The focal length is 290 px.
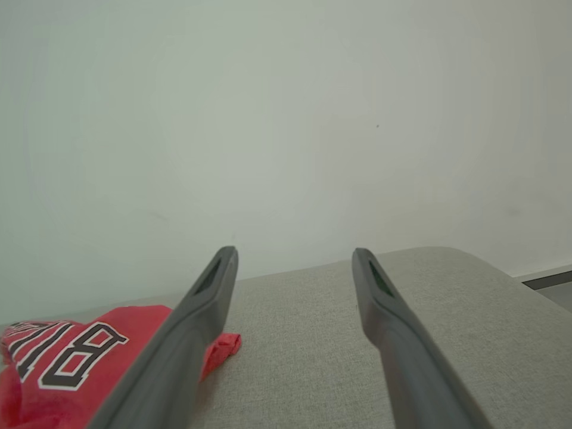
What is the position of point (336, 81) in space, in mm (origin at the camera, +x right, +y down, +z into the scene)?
(93, -247, 537)

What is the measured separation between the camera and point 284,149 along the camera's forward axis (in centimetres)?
57.1

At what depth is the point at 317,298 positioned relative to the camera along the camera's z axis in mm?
364

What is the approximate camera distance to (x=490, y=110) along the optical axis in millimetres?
590

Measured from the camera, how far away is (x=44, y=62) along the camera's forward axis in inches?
20.28

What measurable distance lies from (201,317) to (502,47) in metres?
0.753

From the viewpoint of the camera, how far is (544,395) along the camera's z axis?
199 mm

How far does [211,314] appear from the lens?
7.7 cm

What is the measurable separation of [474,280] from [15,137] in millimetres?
791

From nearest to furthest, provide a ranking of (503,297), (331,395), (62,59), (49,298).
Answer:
(331,395)
(503,297)
(62,59)
(49,298)

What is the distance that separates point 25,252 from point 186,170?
0.376 meters

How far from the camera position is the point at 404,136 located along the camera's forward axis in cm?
58.8

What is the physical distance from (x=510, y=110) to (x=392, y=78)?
0.926 feet

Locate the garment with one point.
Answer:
[68,351]

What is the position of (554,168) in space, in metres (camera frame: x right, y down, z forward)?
(0.628, -0.107, 0.644)

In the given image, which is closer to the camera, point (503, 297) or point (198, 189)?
point (503, 297)

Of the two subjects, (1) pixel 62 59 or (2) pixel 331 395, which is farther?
(1) pixel 62 59

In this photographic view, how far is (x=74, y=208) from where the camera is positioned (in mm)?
583
